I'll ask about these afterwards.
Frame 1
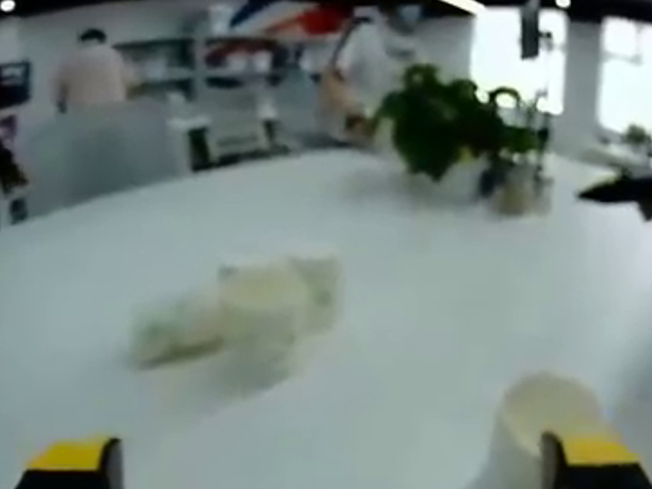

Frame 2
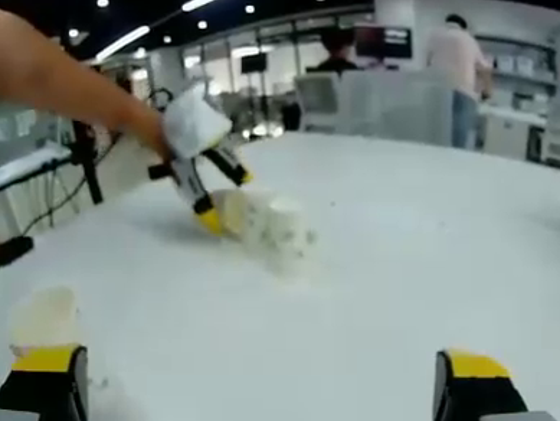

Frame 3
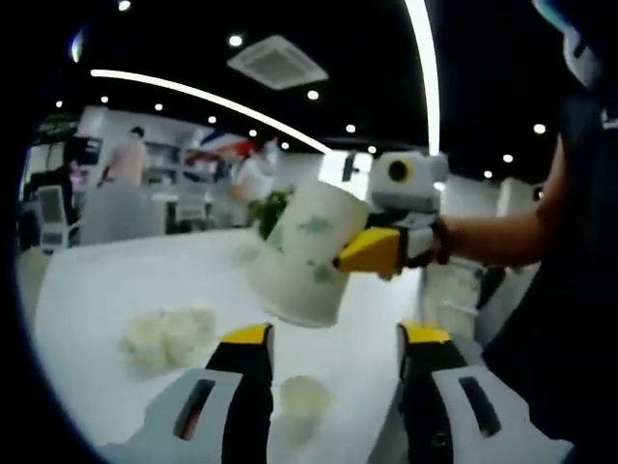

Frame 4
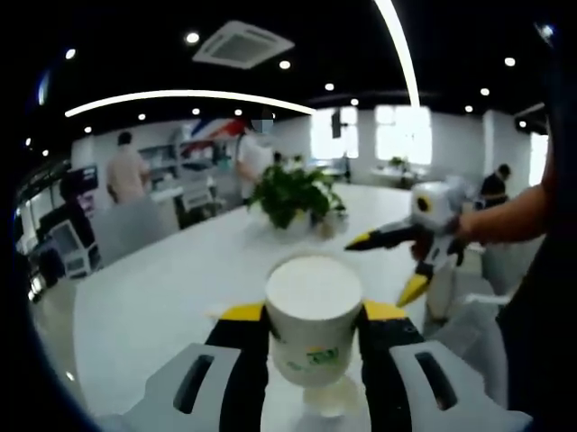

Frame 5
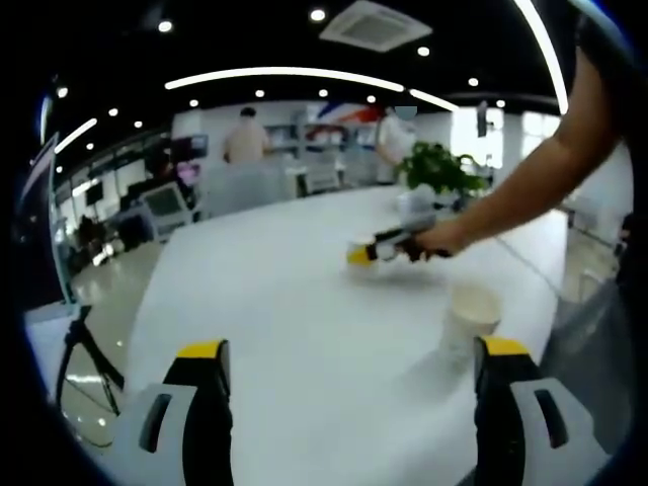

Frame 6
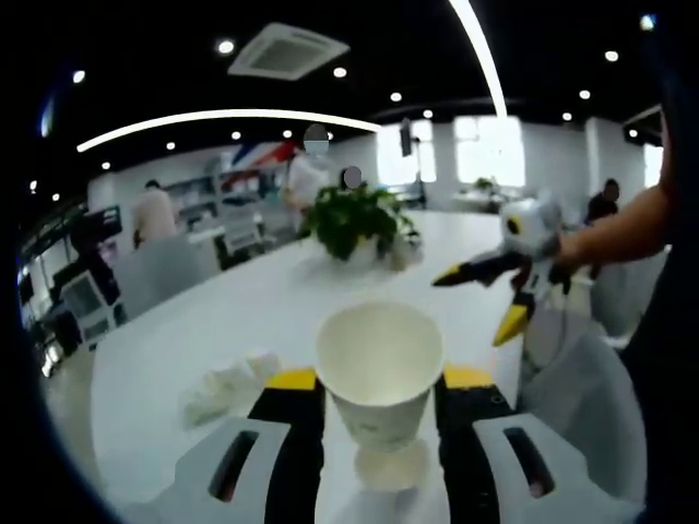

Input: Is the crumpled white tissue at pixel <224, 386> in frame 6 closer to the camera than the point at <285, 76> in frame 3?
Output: yes
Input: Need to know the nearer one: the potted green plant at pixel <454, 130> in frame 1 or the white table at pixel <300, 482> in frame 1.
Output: white table
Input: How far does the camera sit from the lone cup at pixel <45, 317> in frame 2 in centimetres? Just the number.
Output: 16.2
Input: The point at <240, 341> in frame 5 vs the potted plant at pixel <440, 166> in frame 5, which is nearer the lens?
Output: point at <240, 341> in frame 5
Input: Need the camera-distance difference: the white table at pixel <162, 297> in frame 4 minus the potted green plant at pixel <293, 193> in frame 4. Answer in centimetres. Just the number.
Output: -26.7
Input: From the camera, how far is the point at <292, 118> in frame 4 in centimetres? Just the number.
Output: 605.7
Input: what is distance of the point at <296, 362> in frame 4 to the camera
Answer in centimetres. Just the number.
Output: 8.6
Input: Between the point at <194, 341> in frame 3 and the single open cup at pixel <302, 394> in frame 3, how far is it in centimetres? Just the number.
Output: 19.9
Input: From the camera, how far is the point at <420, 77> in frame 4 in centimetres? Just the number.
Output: 262.8
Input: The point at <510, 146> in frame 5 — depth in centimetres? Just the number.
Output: 367.2
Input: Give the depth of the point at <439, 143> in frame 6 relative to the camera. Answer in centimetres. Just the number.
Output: 489.7
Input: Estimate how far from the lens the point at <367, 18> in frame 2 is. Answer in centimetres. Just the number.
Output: 448.5
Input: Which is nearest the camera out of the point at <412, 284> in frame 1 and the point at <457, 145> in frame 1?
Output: point at <412, 284> in frame 1
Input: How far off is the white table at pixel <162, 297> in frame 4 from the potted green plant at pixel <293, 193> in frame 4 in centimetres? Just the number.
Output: 59.1
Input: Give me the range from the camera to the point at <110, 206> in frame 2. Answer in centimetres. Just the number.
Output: 61.9
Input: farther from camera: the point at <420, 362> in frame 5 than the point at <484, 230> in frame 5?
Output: no
